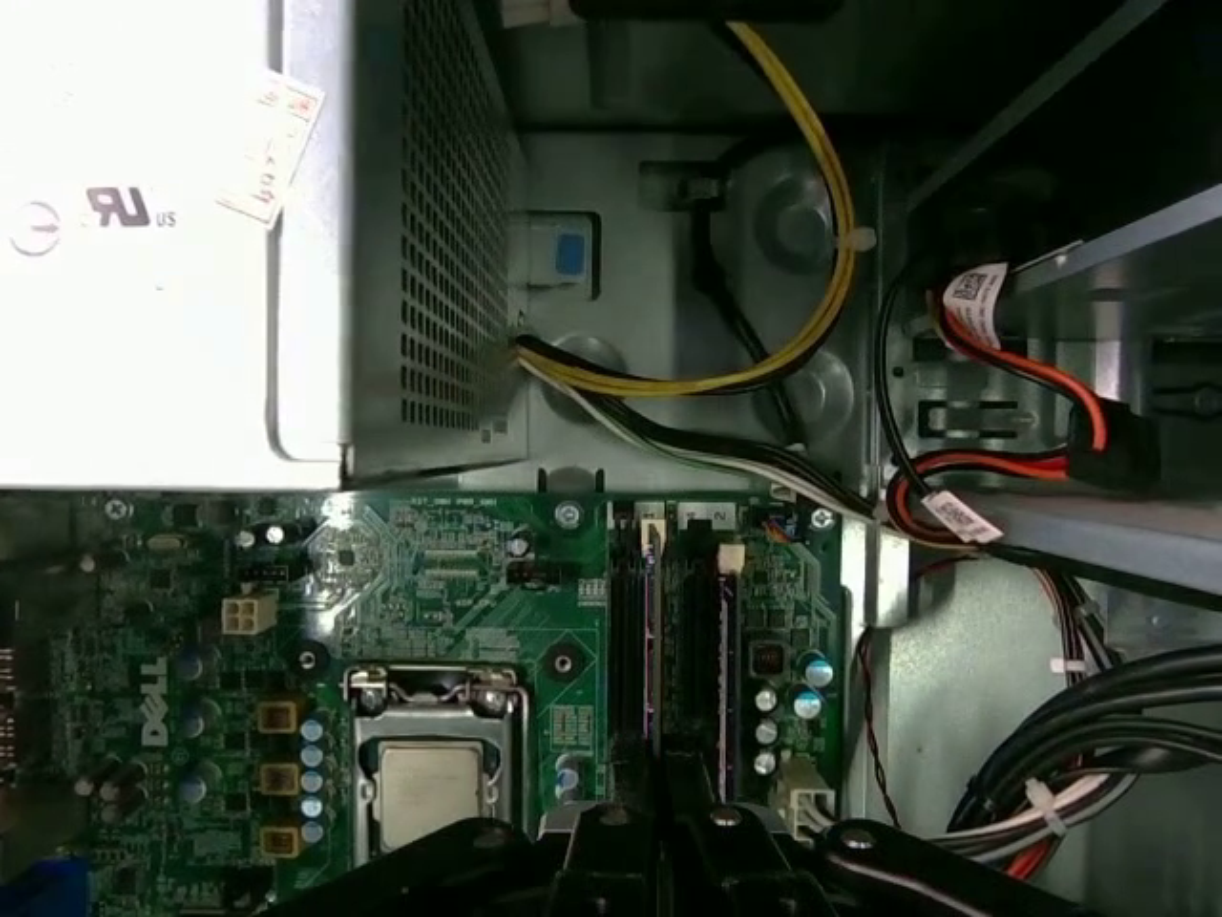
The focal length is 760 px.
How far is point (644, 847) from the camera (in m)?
0.095
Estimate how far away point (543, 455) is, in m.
0.228
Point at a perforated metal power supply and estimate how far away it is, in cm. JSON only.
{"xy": [155, 230], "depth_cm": 7.6}
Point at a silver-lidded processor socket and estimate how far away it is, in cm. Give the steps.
Pixel: (428, 767)
Endpoints: (377, 796), (482, 796)
Size in pixels = 482 - 377 = 105 px
True size ≈ 3.0 cm
Distance = focal length * true size / size in pixels = 760 * 3.0 / 105 = 21.7 cm
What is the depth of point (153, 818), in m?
0.222
